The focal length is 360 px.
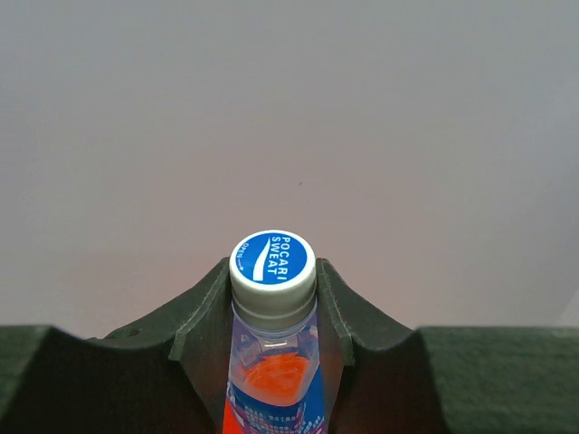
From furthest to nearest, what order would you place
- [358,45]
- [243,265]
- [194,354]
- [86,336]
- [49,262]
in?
[86,336], [49,262], [358,45], [243,265], [194,354]

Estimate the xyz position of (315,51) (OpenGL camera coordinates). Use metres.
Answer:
(0.029, 0.218, -0.454)

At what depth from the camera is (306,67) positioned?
460 mm

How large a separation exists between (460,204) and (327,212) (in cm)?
23.2

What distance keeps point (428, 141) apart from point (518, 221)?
255mm

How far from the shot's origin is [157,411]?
0.064 m

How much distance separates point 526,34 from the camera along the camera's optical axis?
1.609 feet

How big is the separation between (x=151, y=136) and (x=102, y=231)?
0.160m

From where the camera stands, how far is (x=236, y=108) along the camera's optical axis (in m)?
0.468

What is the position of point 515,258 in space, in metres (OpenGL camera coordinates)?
(0.425, -0.070, -0.671)

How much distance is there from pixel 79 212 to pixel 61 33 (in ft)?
0.733

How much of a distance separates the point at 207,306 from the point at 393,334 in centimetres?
4.8

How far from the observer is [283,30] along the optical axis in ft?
1.438

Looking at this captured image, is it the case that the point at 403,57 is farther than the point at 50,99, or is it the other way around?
the point at 403,57

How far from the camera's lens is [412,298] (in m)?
0.669

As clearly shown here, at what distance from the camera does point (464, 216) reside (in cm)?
60.6

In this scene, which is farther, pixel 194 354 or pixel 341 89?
pixel 341 89

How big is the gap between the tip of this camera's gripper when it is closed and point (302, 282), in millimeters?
36

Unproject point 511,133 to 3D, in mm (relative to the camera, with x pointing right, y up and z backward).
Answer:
(344, 139, -552)

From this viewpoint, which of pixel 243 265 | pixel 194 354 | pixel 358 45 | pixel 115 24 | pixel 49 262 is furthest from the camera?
pixel 49 262

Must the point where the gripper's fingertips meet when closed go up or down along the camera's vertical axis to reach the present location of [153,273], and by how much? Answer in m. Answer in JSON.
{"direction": "down", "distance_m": 0.062}

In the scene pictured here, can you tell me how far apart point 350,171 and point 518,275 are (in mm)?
433

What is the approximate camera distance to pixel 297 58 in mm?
454

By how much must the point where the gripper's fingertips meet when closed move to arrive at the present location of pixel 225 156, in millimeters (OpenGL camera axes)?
(-86, 108, -343)

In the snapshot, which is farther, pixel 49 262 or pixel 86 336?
pixel 86 336

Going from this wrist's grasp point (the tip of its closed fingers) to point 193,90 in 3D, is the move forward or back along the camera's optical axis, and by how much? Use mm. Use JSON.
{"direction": "forward", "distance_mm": 301}

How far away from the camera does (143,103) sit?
44.8cm
